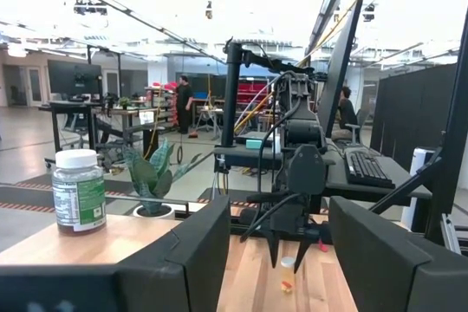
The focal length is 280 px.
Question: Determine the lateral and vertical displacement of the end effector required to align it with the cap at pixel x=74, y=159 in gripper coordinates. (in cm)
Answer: left by 25.6, down by 7.4

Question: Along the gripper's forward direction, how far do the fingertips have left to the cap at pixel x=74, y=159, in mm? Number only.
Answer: 257

